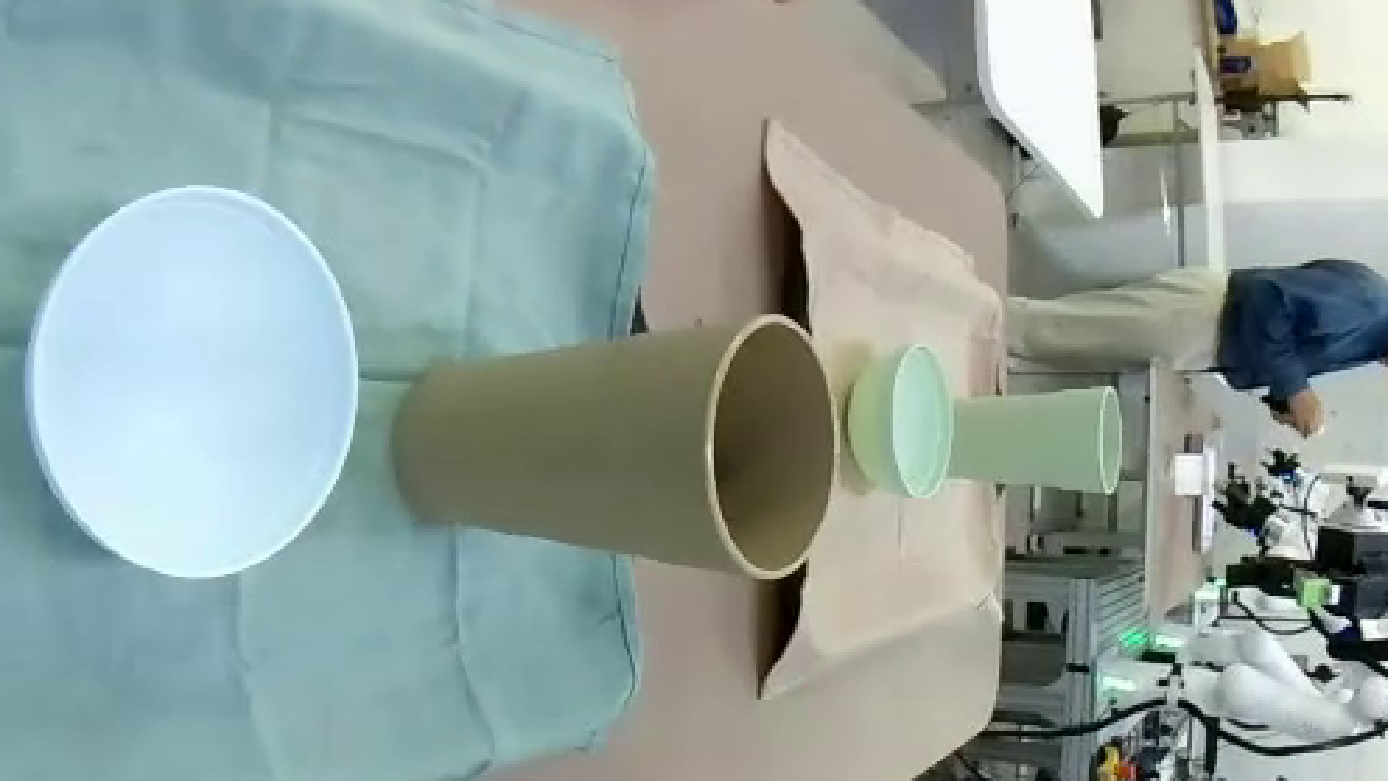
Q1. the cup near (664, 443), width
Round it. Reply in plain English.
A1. Close to 3 inches.

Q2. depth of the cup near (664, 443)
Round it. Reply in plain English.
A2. I'd estimate 12 inches.

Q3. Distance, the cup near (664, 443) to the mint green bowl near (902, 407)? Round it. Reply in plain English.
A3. 18 inches

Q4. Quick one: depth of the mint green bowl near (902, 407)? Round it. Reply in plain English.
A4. Depth: 30 inches.

